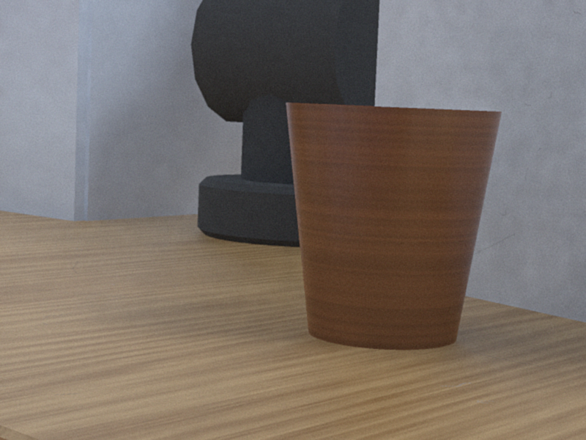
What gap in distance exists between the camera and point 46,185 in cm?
80.8

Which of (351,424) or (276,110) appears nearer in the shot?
(351,424)

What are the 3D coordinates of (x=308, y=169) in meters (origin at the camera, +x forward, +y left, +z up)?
(0.415, -0.005, 0.017)

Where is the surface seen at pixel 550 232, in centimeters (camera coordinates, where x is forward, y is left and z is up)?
(49.8, -10.7, -0.5)

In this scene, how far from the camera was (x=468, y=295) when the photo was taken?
0.539 m

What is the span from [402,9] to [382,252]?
0.660 ft

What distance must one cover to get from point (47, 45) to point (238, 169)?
0.180 meters

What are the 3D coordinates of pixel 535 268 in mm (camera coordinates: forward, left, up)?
(506, -102, -20)

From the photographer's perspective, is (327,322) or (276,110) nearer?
(327,322)

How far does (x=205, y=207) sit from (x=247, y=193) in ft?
0.131

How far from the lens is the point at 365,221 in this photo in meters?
0.404

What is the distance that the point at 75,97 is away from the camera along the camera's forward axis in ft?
2.574

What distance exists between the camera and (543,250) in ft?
1.645

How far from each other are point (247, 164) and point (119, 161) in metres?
0.118

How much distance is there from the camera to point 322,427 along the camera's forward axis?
31.0 cm

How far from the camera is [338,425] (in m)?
0.312

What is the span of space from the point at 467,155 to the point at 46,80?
462mm

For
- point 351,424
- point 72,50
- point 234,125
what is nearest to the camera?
point 351,424

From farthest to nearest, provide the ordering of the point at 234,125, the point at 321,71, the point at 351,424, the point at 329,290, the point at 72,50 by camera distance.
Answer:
the point at 234,125, the point at 72,50, the point at 321,71, the point at 329,290, the point at 351,424

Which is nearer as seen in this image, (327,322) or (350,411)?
(350,411)

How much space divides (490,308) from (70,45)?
39.1 centimetres

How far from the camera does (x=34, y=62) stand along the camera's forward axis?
0.811 metres

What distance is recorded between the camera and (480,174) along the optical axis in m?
0.414
